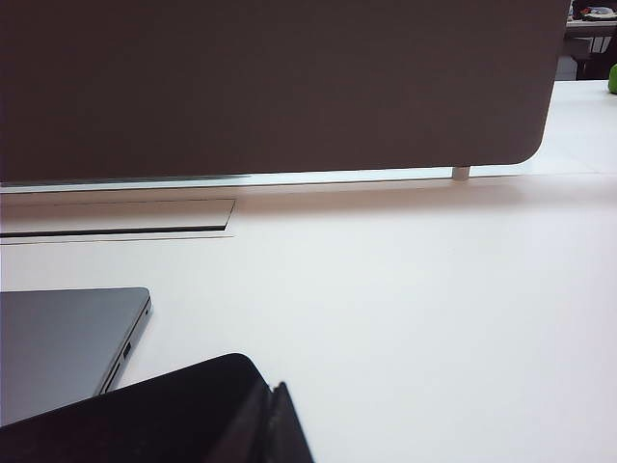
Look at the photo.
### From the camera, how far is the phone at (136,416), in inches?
10.1 in

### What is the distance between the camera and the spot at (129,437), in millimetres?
243 mm

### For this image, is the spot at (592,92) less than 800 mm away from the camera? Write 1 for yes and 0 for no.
0

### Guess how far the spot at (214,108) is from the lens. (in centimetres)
56.4 cm

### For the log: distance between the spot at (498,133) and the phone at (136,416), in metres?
0.540 m

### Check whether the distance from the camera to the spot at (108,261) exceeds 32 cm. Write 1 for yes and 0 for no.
1

